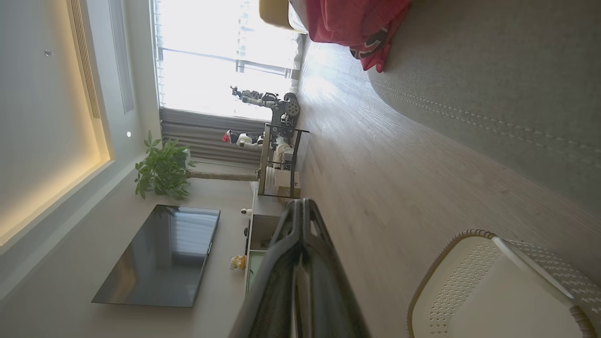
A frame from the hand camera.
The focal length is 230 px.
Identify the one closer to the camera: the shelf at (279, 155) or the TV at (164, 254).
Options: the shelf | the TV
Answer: the TV
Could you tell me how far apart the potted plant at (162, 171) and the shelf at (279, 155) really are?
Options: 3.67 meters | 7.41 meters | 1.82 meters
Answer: 1.82 meters
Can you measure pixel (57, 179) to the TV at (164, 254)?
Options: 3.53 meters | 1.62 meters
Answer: 1.62 meters
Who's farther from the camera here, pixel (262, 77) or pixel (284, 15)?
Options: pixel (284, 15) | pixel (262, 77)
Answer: pixel (262, 77)
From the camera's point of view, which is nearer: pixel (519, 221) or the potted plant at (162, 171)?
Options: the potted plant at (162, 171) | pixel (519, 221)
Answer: pixel (519, 221)
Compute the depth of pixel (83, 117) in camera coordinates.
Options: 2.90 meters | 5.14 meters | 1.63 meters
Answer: 2.90 meters
